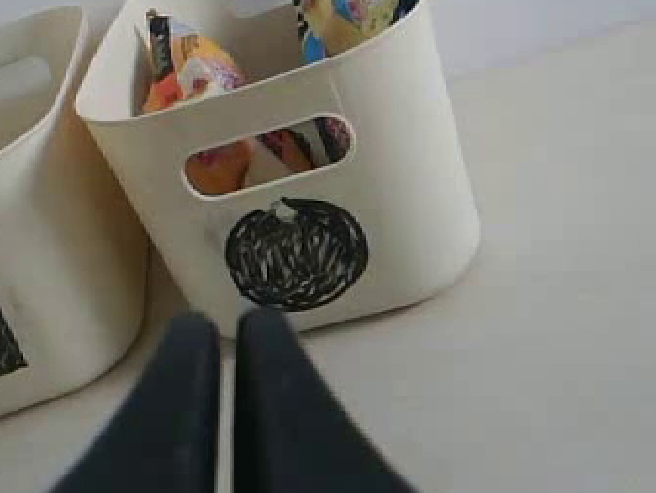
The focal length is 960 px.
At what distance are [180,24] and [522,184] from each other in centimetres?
21.5

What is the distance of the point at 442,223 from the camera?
0.467 m

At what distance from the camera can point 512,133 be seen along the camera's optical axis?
0.584 metres

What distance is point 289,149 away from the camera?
0.486m

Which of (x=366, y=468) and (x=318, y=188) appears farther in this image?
(x=318, y=188)

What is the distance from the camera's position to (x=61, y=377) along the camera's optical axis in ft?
1.602

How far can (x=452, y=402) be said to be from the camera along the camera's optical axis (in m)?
0.425

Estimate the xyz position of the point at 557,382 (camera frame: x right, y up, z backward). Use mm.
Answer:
(93, -54, -416)

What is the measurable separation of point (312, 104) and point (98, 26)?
0.293m

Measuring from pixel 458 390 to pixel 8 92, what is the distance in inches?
15.48

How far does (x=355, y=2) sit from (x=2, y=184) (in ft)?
0.641

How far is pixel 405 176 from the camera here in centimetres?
44.1

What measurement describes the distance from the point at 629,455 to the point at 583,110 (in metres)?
0.260

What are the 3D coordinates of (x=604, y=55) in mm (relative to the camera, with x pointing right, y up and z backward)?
(176, 123, -626)

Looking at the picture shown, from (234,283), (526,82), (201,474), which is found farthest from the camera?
(526,82)

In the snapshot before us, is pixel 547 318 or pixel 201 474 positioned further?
pixel 547 318

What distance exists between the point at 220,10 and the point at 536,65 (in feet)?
0.697

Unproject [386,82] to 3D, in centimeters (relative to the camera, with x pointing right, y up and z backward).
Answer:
(2.5, 7.0, -41.1)

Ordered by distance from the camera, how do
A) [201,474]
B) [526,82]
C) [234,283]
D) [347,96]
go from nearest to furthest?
[201,474] < [347,96] < [234,283] < [526,82]

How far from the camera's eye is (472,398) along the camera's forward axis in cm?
42.3

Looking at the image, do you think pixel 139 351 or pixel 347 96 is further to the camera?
pixel 139 351

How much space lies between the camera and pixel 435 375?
0.441m

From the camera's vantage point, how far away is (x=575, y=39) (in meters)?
0.656
